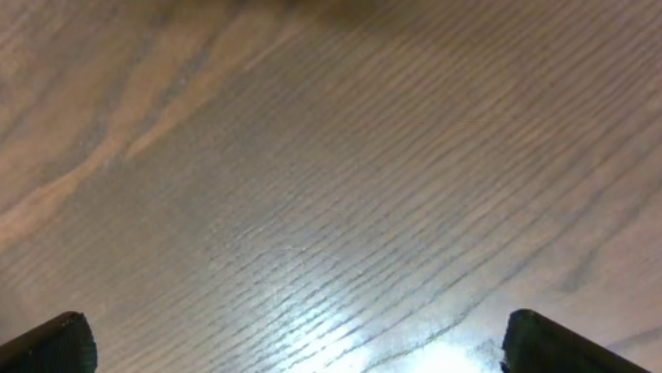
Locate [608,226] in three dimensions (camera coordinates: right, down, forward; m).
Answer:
(0.131, 0.019, 0.218)

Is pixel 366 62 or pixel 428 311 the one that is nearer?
pixel 366 62

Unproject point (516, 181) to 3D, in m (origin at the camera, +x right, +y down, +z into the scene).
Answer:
(0.087, -0.003, 0.215)

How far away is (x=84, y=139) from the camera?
0.705ft

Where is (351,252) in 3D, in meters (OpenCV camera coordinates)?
(0.010, 0.033, 0.223)

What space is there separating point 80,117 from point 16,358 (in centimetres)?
17.6

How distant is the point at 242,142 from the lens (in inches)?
8.43

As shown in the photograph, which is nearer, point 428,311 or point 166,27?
point 166,27

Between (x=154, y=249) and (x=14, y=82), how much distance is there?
0.370 feet

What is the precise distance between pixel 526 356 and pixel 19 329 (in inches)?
10.40

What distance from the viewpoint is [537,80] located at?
207 millimetres

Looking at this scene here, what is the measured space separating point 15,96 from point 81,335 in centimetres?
18.3

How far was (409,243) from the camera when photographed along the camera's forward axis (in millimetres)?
221

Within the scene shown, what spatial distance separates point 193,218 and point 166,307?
53mm

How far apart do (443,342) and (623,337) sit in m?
0.087

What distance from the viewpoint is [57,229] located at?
8.80 inches

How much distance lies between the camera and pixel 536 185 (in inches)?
8.48

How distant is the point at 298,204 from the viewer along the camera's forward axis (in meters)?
0.219

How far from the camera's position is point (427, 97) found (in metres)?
0.209

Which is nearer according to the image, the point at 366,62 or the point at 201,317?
the point at 366,62

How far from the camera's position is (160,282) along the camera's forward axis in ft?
0.746
